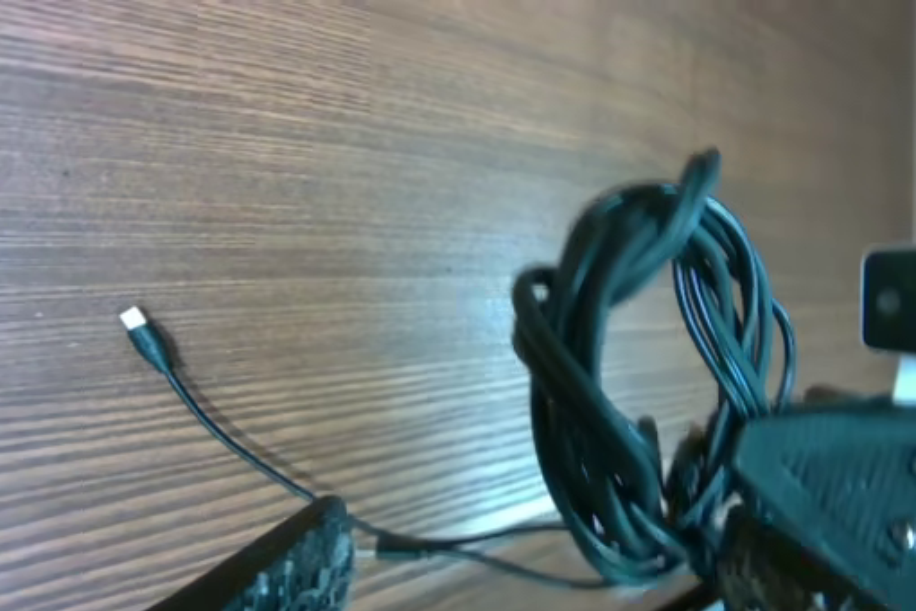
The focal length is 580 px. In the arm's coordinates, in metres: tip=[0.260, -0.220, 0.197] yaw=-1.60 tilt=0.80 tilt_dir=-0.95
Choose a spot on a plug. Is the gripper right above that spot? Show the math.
Plug: pixel (135, 322)
Where the gripper would land: (241, 396)
Offset right in the image ≈ -0.040 m
Offset up in the image ≈ 0.032 m
Image right, in the arm's axes = (cos(yaw), sin(yaw)) = (cos(-1.60), sin(-1.60)) = (-0.029, -1.000)
Image up, in the arm's axes = (-sin(yaw), cos(yaw)) = (1.000, -0.029)
Move = offset right × image right + offset up × image up = -0.040 × (-0.029, -1.000) + 0.032 × (1.000, -0.029) = (0.033, 0.039) m
New position = tip + move = (0.260, -0.220) + (0.033, 0.039) = (0.293, -0.181) m
Distance to move = √(0.033² + 0.039²) = 0.051 m
Lined up (within 0.02 m)? 0.051 ≥ 0.02, so no
